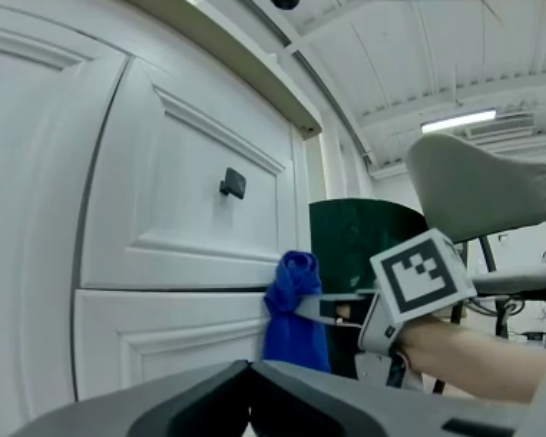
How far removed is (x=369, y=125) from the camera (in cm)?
337.3

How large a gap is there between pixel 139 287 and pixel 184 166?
0.412 feet

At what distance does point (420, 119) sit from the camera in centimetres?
314.5

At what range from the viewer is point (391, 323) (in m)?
0.163

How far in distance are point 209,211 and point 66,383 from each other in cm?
19.8

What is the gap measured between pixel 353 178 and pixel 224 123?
3.472 meters

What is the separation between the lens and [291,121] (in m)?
0.438

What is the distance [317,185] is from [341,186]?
0.334m

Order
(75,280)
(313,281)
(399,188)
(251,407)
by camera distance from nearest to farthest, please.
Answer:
(251,407)
(75,280)
(313,281)
(399,188)

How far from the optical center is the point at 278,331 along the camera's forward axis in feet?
0.781

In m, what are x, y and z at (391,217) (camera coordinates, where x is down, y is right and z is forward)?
(-0.013, 0.361, 0.630)

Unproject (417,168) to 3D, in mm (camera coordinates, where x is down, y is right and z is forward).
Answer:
(-154, 410, 572)

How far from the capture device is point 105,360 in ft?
0.336

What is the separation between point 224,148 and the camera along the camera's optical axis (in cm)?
26.4

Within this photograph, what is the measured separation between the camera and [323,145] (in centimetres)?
280.8

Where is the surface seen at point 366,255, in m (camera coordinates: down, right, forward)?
(0.105, 0.281, 0.624)

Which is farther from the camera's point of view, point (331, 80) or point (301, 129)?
point (331, 80)

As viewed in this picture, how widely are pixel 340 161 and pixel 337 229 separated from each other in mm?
2227

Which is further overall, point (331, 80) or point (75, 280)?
point (331, 80)

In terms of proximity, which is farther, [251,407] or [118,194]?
[118,194]

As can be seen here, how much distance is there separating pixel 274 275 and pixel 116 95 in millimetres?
270

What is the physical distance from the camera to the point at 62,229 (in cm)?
10.6

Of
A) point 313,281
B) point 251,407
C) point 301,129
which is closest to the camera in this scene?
point 251,407
